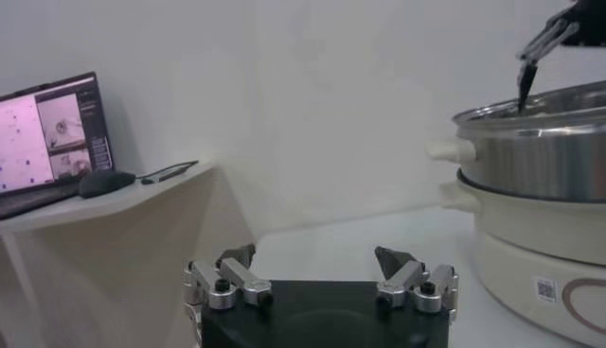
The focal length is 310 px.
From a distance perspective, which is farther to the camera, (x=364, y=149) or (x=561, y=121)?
(x=364, y=149)

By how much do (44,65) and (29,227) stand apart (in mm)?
539

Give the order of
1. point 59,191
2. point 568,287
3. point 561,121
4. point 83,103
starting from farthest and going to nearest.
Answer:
point 83,103, point 59,191, point 568,287, point 561,121

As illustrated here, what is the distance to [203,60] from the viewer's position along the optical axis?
0.725 m

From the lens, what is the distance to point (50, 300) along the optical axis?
3.038 feet

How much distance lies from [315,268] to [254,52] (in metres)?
0.487

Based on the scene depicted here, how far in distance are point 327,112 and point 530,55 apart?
1.299 feet

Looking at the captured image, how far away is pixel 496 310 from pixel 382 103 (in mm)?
460

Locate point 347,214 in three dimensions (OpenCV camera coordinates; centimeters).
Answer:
(10.4, 9.3, 74.8)

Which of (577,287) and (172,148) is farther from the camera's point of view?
(172,148)

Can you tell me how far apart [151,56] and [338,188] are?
0.549 meters

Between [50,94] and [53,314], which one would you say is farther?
[53,314]

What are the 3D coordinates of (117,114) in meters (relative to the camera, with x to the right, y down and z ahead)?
(-0.472, -0.153, 0.782)

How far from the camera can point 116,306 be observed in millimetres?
901

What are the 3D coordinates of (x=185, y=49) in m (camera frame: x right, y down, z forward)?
(-0.280, -0.295, 0.726)

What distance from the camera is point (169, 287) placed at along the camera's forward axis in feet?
2.832

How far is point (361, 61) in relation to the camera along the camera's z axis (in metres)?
0.678

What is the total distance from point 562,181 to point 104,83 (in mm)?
911

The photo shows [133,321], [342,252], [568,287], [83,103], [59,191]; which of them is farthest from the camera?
[133,321]

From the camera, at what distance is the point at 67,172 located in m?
0.747

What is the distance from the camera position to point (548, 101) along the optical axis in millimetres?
434

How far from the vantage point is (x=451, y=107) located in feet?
2.200

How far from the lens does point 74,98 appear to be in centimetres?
72.7
